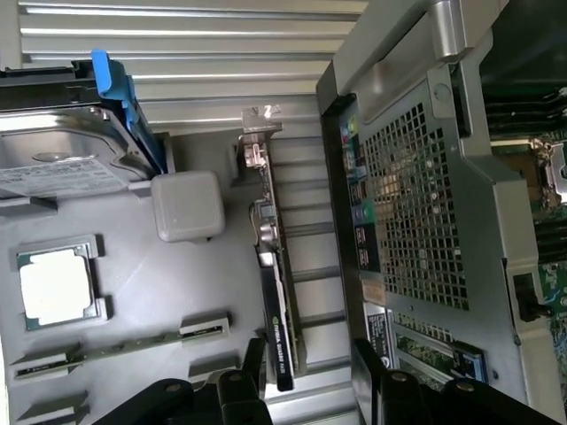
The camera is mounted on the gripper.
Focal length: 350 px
- Which is more close to camera, the spot at pixel x=463, y=211 or the memory stick at x=114, y=344?
- the spot at pixel x=463, y=211
- Measure how much further back the grey parts tray at x=177, y=284 is relative to the pale square block at x=186, y=204. (in centimeters) Roughly is fine.
- 13cm
- Let me check the distance from the CPU at x=56, y=288 to the pale square block at x=186, y=204. (in centimeters) Roughly is fine.
- 17cm
- Is the camera more than 9cm away from the spot at pixel x=118, y=143? Return a boolean.
- true
- Estimate the true distance between the memory stick at x=114, y=344 and the gpu at x=276, y=305. (in centimeters) Roughly is fine.
- 14cm
